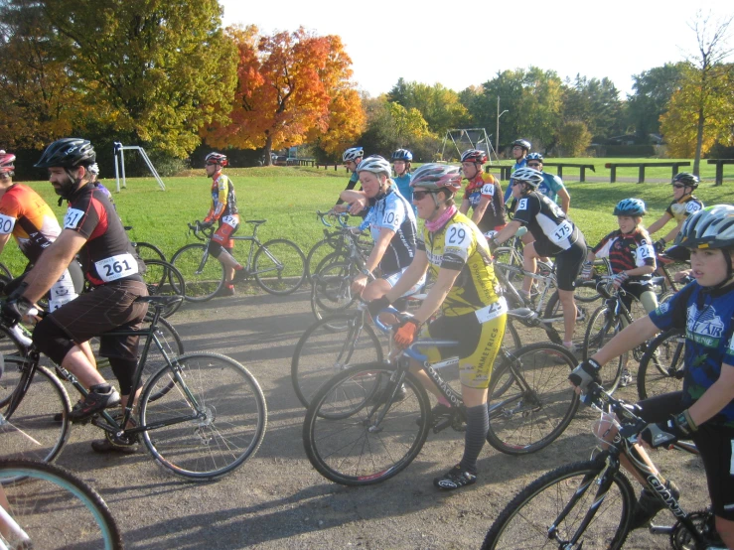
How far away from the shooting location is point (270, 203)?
64.7 feet

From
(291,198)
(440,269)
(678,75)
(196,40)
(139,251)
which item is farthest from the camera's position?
(196,40)

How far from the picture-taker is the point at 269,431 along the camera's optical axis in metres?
4.74

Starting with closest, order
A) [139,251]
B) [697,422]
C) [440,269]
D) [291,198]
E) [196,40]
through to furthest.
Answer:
[697,422]
[440,269]
[139,251]
[291,198]
[196,40]

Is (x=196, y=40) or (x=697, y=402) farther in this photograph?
(x=196, y=40)

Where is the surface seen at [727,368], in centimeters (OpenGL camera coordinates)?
(153, -40, -240)

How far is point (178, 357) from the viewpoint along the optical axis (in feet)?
13.0

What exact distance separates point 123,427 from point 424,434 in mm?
2143

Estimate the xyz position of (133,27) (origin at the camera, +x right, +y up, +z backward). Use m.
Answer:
(-15.09, 16.02, -36.47)

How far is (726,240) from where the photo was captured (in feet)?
8.17

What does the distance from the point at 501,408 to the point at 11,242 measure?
11.1m

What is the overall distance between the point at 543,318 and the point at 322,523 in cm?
385

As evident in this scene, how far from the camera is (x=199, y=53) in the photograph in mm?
37031

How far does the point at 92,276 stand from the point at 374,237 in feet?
8.87

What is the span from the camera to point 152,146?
37.9 m

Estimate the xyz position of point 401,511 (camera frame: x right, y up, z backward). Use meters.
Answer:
(0.22, -1.53, -3.64)

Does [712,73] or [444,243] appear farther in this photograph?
[712,73]

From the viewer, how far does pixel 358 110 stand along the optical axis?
52562mm

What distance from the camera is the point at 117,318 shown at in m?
3.99

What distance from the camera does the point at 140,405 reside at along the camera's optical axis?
3949 millimetres

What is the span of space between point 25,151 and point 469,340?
41208mm

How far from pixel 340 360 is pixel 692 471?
2920 millimetres

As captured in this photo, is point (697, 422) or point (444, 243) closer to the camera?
point (697, 422)
